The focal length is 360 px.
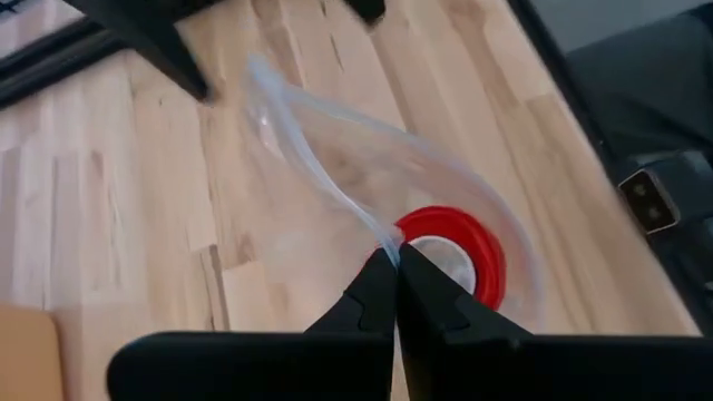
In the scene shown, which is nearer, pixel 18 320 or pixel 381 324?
pixel 381 324

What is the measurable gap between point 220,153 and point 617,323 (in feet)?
1.338

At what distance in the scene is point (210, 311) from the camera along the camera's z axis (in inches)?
14.06

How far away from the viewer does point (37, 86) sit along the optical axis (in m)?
0.518

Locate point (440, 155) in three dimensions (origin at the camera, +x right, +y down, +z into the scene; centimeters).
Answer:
(7.7, -4.6, 34.3)

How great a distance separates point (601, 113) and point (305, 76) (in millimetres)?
297

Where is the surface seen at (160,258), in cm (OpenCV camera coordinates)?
(-21.5, 5.9, 38.9)

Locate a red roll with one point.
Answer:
(451,251)

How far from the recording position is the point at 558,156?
1.038ft

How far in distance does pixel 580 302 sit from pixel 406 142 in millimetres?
202

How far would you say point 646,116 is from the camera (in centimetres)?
48.3

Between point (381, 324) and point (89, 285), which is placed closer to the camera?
point (381, 324)

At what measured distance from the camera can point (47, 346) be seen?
376 millimetres

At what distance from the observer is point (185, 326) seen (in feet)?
1.178

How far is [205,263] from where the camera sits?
0.374 meters

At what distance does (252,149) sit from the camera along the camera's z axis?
0.399 metres

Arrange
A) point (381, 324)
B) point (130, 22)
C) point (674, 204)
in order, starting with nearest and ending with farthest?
point (381, 324)
point (130, 22)
point (674, 204)

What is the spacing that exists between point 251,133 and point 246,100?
0.145 ft
